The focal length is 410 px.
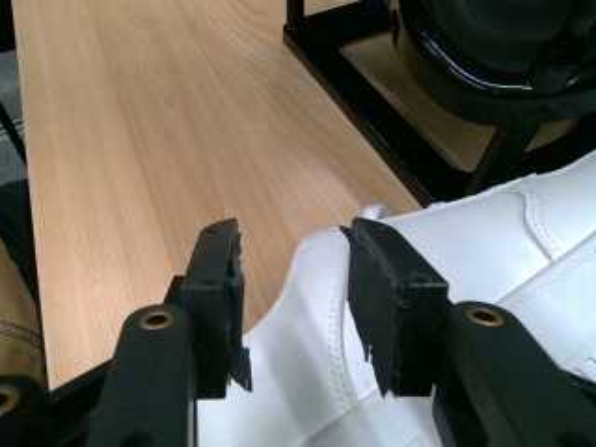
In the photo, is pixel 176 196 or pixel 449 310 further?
pixel 176 196

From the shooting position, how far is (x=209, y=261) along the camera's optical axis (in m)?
0.083

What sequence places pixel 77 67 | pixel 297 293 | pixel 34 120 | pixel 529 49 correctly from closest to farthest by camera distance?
pixel 297 293 → pixel 529 49 → pixel 34 120 → pixel 77 67

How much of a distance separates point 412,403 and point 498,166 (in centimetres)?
15.3

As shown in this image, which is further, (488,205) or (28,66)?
(28,66)

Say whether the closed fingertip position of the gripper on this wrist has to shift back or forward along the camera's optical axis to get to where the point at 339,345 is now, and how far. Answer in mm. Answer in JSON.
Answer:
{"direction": "forward", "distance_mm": 19}

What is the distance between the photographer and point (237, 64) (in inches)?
14.60

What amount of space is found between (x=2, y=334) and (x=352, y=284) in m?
0.253

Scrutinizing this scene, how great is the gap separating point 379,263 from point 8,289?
0.919ft

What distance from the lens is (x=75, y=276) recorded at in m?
0.243

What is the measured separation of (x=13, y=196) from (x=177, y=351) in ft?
1.373

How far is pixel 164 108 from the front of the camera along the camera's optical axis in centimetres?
33.5

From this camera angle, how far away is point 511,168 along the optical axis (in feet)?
0.703

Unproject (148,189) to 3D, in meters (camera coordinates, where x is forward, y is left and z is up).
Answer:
(0.284, 0.109, 0.025)

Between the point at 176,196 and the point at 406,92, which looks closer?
the point at 176,196

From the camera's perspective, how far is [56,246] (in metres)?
0.256

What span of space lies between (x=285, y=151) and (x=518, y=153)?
0.153 meters

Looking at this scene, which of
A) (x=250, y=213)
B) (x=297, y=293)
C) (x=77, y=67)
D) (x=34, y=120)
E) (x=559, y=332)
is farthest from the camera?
(x=77, y=67)

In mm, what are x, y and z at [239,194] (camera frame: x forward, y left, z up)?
(280, 41, 20)

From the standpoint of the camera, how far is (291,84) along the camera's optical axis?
35.1cm

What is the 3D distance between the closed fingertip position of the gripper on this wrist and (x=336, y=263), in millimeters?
45

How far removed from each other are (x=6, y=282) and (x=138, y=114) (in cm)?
16.5

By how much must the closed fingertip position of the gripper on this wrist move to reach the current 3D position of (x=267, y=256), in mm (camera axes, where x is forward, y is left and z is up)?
(139, 18, -12)

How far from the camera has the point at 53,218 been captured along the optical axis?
0.270 meters

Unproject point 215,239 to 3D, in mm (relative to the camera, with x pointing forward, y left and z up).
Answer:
(94, 20, -4)

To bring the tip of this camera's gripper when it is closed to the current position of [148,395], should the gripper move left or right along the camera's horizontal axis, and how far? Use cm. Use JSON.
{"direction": "left", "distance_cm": 1.8}

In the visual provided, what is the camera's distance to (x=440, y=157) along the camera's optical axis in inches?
11.23
